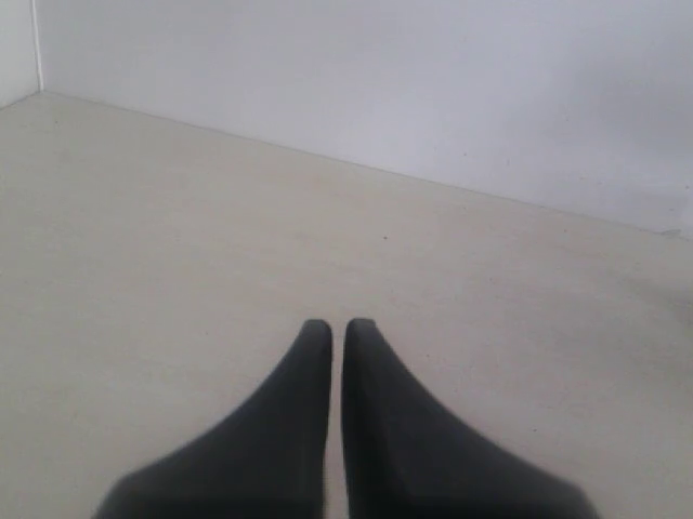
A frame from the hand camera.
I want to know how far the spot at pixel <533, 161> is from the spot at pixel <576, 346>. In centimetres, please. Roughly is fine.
27 cm.

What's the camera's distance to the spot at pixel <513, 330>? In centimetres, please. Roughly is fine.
45 cm.

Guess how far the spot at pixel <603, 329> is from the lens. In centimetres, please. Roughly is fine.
47 cm.

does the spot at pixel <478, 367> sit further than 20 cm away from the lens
Yes.

